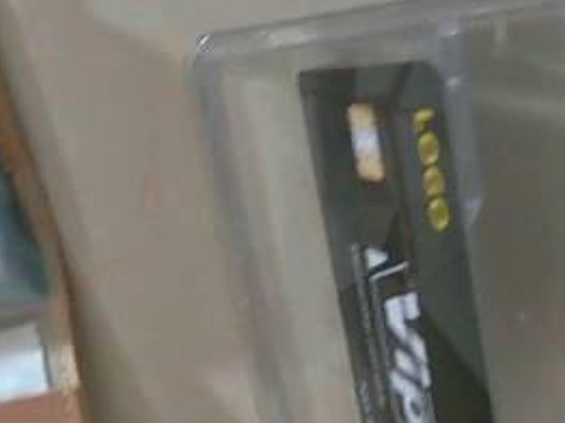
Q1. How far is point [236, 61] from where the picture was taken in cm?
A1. roughly 15.5 centimetres

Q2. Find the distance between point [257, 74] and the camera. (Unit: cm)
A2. roughly 15.4 centimetres

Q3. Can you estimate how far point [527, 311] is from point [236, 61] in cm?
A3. roughly 7.0 centimetres

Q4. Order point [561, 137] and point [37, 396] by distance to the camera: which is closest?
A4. point [561, 137]

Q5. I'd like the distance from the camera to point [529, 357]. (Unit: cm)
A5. roughly 15.4 centimetres

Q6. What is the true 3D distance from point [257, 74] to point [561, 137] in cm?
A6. roughly 5.5 centimetres

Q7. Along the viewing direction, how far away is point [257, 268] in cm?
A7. roughly 16.3 centimetres

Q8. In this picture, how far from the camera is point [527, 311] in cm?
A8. roughly 15.2 centimetres

